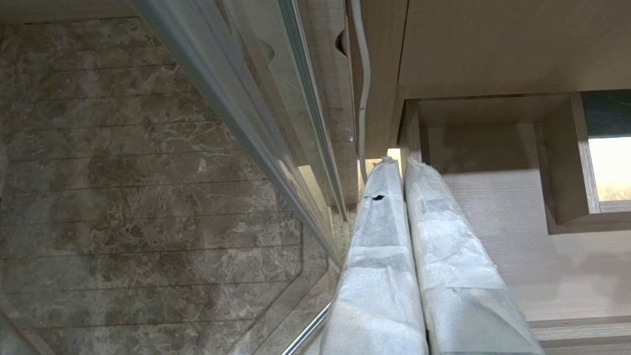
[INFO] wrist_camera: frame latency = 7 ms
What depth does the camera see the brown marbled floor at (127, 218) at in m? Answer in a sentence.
The z-distance from the camera to the brown marbled floor at (127, 218) is 1.025 m.
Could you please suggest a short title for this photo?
Gripper beside a glass panel
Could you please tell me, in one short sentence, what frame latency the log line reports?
The log line reports a frame latency of 7 ms.
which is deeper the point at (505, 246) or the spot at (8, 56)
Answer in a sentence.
Of the point at (505, 246) and the spot at (8, 56), the camera is farther from the spot at (8, 56).
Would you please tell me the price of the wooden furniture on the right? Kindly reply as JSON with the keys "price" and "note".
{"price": null, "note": "The price can't be told from the photo."}
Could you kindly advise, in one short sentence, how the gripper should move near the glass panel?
Move slowly and avoid knocking or pressing hard against the glass.
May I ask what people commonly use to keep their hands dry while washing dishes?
Rubber gloves
